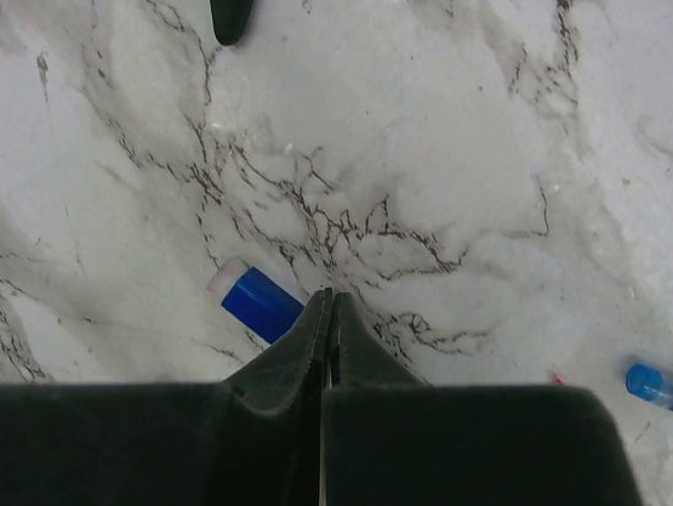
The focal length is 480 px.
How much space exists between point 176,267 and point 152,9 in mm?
80

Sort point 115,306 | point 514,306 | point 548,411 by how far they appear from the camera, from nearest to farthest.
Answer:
point 548,411, point 514,306, point 115,306

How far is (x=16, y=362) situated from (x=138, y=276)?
68 mm

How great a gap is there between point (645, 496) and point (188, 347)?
0.16m

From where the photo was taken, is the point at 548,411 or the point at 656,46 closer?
the point at 548,411

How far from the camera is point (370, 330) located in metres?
0.15

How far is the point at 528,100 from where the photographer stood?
12.6cm

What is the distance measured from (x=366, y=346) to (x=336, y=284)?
0.06 metres

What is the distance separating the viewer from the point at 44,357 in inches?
7.18

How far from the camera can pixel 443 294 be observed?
145 millimetres

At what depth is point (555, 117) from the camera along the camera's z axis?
12.6cm

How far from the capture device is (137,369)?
175 millimetres

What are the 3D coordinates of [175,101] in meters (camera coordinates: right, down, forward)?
(-0.049, -0.046, 0.145)

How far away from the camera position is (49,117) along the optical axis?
0.509ft

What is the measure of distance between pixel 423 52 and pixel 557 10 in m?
0.04

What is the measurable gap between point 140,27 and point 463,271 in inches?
4.77

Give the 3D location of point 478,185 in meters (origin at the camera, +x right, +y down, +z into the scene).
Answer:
(0.041, -0.020, 0.135)

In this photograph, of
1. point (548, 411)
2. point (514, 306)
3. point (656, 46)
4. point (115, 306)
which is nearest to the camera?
point (548, 411)

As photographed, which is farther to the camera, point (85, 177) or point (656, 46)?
point (85, 177)

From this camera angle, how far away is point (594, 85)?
0.399 ft

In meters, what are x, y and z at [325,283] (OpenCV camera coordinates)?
(-0.003, 0.010, 0.152)

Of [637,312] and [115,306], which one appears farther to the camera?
[115,306]

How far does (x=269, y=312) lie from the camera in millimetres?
147
